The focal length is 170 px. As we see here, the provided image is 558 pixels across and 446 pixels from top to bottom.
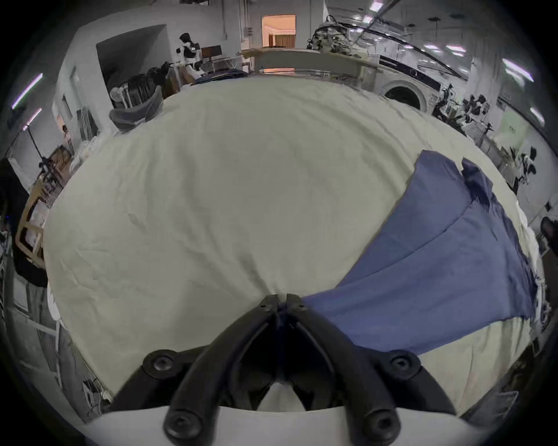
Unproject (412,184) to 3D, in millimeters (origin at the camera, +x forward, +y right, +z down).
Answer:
(177, 185, -54)

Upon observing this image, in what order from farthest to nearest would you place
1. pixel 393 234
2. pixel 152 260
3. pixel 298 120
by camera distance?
1. pixel 298 120
2. pixel 393 234
3. pixel 152 260

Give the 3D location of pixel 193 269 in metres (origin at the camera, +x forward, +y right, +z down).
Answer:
(0.117, -0.068, 0.036)

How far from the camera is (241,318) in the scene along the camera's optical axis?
0.098 metres

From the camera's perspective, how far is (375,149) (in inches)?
8.48

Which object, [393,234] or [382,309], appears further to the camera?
[393,234]

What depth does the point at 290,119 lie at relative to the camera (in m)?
0.253

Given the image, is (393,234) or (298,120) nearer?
(393,234)

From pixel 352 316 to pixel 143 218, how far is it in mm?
230

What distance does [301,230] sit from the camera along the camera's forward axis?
13.9cm

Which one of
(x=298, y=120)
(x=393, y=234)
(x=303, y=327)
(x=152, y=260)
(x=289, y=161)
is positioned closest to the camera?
(x=303, y=327)

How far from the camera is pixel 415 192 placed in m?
0.169

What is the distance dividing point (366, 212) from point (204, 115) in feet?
1.129

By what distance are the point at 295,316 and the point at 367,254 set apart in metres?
0.081

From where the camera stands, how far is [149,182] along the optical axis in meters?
0.168

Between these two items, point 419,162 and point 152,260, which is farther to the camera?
point 419,162

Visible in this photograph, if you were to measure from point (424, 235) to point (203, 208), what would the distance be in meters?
0.262

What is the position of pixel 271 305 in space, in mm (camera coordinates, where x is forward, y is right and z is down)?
(112, -5, 61)

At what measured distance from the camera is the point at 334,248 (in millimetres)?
131

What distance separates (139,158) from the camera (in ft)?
0.662

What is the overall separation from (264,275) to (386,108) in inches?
24.07

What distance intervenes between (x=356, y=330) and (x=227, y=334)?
0.108 metres

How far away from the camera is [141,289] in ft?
0.338
